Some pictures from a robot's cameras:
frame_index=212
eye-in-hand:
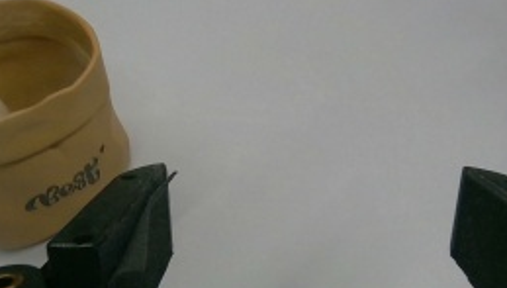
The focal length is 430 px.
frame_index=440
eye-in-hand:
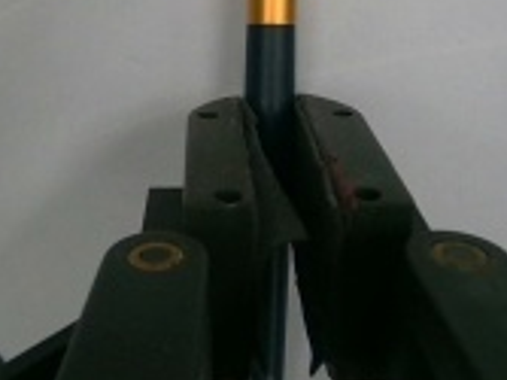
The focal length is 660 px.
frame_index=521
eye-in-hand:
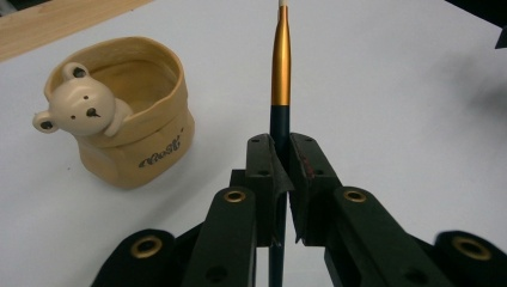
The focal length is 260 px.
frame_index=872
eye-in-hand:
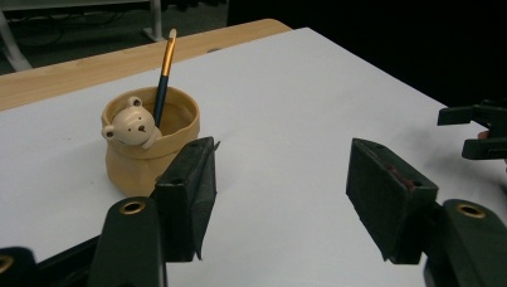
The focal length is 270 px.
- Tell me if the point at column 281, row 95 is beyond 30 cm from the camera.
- yep
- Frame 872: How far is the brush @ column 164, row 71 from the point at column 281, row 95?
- around 21.7 cm
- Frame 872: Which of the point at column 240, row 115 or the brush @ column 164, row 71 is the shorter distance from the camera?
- the brush @ column 164, row 71
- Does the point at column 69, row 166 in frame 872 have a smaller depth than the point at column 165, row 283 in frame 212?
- nope
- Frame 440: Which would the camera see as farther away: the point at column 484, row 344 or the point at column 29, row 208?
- the point at column 29, row 208
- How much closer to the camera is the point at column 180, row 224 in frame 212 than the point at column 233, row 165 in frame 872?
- 9.8 cm
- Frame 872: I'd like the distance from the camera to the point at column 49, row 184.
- around 24.8 cm
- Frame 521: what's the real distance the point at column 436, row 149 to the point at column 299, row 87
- around 15.2 cm
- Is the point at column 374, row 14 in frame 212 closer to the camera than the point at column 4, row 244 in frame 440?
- nope
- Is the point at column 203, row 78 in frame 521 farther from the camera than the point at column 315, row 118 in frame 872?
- nope
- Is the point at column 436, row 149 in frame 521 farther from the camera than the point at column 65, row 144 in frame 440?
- yep
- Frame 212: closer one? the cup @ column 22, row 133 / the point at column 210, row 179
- the cup @ column 22, row 133
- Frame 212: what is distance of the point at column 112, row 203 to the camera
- around 7.9 cm
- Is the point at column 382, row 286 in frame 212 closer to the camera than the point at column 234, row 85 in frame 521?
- yep
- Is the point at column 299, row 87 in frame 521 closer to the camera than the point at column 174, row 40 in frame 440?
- nope
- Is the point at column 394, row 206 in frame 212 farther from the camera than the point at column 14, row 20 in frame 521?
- nope
